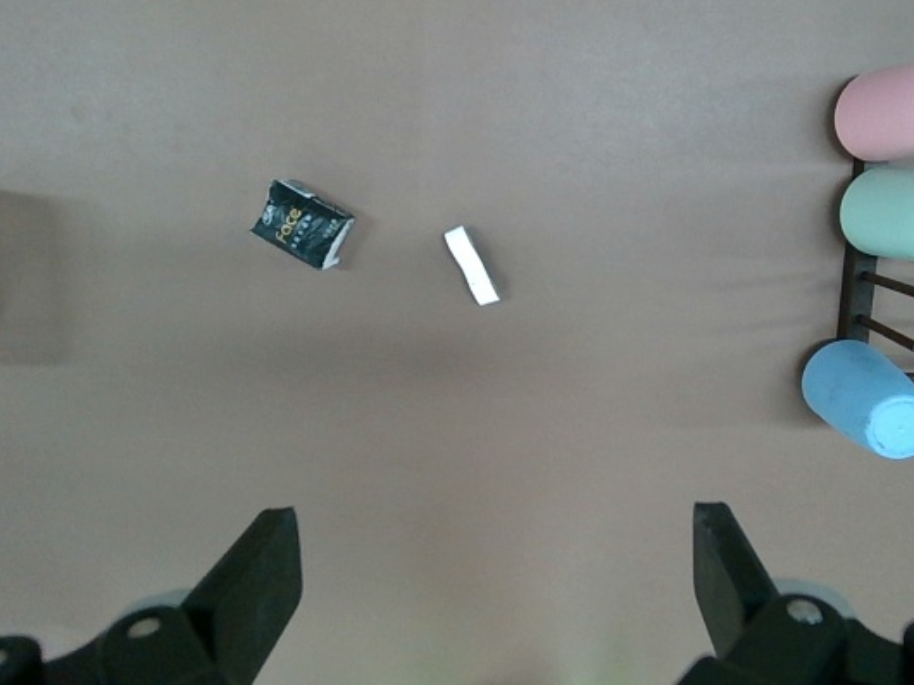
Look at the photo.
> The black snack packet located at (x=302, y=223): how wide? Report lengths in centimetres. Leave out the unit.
6
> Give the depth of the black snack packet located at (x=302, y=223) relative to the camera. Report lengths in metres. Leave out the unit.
0.58
